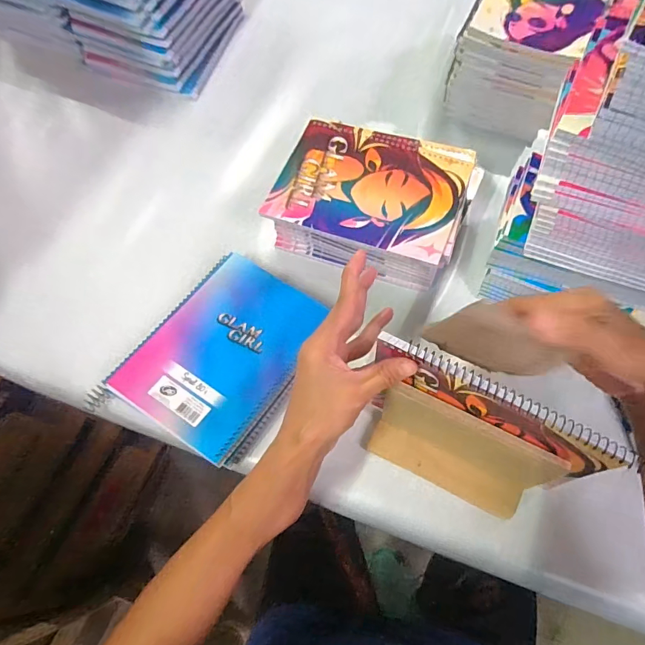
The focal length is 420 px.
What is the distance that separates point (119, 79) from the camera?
732mm

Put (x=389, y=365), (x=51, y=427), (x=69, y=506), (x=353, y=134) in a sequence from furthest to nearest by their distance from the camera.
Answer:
(x=69, y=506)
(x=51, y=427)
(x=353, y=134)
(x=389, y=365)

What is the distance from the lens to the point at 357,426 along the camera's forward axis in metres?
0.437

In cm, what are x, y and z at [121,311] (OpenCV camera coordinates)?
(-23.7, -0.5, 55.9)

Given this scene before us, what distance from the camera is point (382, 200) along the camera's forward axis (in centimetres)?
47.7

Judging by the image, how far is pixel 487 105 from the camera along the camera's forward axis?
1.946 feet

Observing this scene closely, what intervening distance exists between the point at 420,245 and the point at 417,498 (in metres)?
0.259

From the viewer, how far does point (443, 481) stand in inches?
15.49

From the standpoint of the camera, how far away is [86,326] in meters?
0.553

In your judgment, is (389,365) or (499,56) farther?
(499,56)

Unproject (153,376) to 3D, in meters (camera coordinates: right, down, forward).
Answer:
(-0.168, 0.062, 0.456)

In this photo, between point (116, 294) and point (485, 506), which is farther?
point (116, 294)

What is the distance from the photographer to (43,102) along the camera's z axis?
0.716 meters

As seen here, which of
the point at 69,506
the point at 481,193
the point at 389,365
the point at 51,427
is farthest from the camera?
the point at 69,506

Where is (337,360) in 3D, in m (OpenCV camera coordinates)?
(0.014, 0.032, 0.317)

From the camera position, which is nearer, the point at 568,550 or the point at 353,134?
the point at 568,550

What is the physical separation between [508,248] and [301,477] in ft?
0.980

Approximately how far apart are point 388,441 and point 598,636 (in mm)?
1032

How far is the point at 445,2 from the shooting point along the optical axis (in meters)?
0.754

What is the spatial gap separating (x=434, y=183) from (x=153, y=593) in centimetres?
46.8

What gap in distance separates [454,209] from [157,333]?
347mm

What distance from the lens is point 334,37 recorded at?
0.733 m

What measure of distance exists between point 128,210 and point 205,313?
22.2 centimetres
